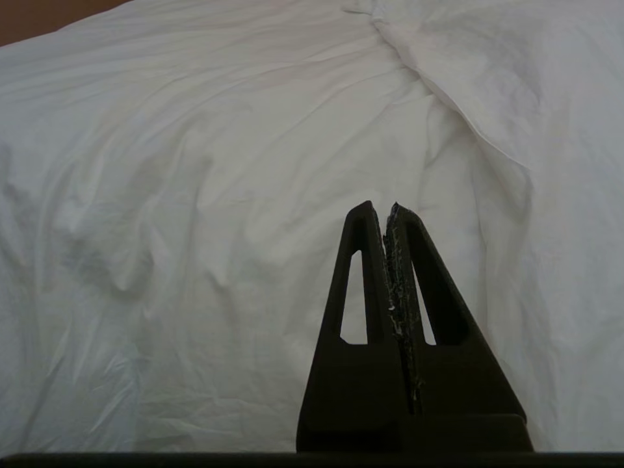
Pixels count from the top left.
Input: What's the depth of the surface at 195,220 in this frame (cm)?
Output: 34.7
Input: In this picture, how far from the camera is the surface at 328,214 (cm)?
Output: 32.5
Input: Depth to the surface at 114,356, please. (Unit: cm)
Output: 42.4
